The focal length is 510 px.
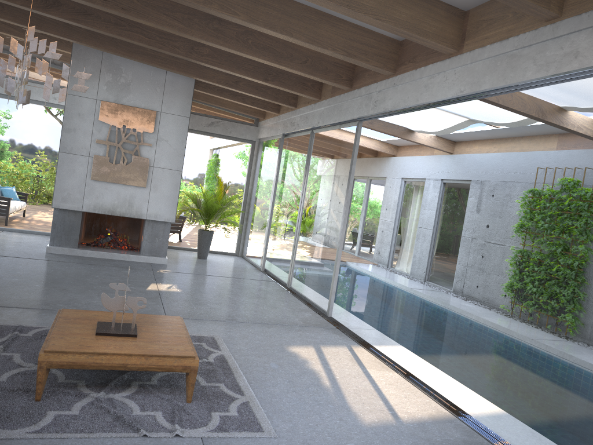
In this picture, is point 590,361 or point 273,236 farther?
point 273,236

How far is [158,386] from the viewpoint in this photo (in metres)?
3.92

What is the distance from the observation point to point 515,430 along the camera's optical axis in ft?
13.6

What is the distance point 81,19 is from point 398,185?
921cm

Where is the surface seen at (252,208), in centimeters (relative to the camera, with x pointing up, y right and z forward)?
(31, -98, 1154)

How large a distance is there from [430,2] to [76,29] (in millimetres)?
5767

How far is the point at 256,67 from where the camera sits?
770 cm

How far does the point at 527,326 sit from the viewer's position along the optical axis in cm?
865

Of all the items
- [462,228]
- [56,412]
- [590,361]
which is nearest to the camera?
[56,412]

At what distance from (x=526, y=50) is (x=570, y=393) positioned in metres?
3.76

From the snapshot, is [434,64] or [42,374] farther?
[434,64]

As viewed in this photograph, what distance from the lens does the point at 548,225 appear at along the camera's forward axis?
8706 millimetres

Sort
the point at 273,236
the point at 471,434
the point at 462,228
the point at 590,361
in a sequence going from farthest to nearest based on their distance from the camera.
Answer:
1. the point at 462,228
2. the point at 273,236
3. the point at 590,361
4. the point at 471,434

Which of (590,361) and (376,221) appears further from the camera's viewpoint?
(376,221)

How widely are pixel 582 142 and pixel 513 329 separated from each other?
3355mm

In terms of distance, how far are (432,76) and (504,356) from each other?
3.81m

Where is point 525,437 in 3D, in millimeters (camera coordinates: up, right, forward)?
(-1692, 1806, 4050)

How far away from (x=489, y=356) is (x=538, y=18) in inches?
172

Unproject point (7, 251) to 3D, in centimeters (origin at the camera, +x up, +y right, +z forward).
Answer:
(-47, -463, 824)

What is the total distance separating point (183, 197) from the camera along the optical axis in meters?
11.4

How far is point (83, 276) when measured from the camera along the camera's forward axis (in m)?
7.33

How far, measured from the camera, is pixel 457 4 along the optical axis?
464cm

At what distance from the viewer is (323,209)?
781 centimetres
